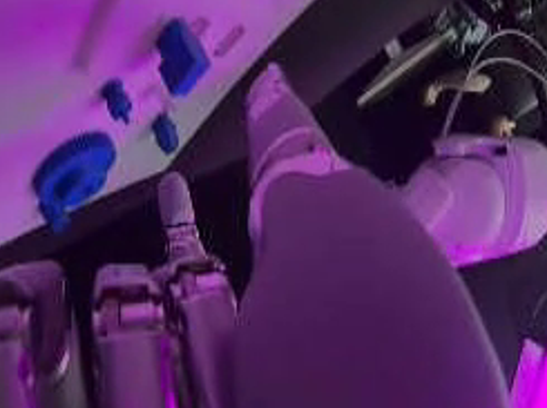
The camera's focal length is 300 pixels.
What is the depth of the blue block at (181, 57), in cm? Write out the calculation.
Physical span ≈ 3.2 cm
Opposite edges: (168, 24), (193, 88)
Span in the image = √((193 - 168)² + (88 - 24)²) = 69 px
Depth = focal length · physical span / span in the image = 300 · 3.2 / 69 = 13.9 cm
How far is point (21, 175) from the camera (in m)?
0.151
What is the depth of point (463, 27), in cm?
102.8
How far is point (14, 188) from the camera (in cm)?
15.5
